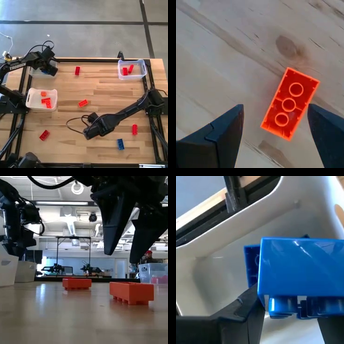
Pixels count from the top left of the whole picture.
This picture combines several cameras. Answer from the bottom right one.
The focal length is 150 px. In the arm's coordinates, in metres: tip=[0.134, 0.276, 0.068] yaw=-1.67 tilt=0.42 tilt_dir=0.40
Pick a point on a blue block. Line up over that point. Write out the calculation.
Blue block: pixel (308, 277)
Where the gripper would land: (291, 287)
Error right in the picture ≈ 0.013 m
Error up in the picture ≈ 0.011 m
Picture right, in the arm's axes = (cos(yaw), sin(yaw)) = (cos(-1.67), sin(-1.67)) = (-0.099, -0.995)
Picture up, in the arm's axes = (-sin(yaw), cos(yaw)) = (0.995, -0.099)
Move = error right × picture right + error up × picture up = 0.013 × (-0.099, -0.995) + 0.011 × (0.995, -0.099) = (0.010, -0.014) m
Target = tip + move = (0.134, 0.276) + (0.010, -0.014) = (0.144, 0.262) m
Distance to move = √(0.010² + (-0.014)²) = 0.017 m
Lined up already (within 0.02 m)? 0.017 < 0.02, so yes
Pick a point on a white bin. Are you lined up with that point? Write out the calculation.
White bin: pixel (210, 277)
Where the gripper would land: (291, 287)
Error right in the picture ≈ -0.123 m
Error up in the picture ≈ -0.001 m
Picture right, in the arm's axes = (cos(yaw), sin(yaw)) = (cos(-1.67), sin(-1.67)) = (-0.099, -0.995)
Picture up, in the arm's axes = (-sin(yaw), cos(yaw)) = (0.995, -0.099)
Move = error right × picture right + error up × picture up = -0.123 × (-0.099, -0.995) + (-0.001) × (0.995, -0.099) = (0.011, 0.122) m
Target = tip + move = (0.134, 0.276) + (0.011, 0.122) = (0.145, 0.398) m
Distance to move = √(0.011² + 0.122²) = 0.122 m
Lined up (within 0.02 m)? 0.122 ≥ 0.02, so no
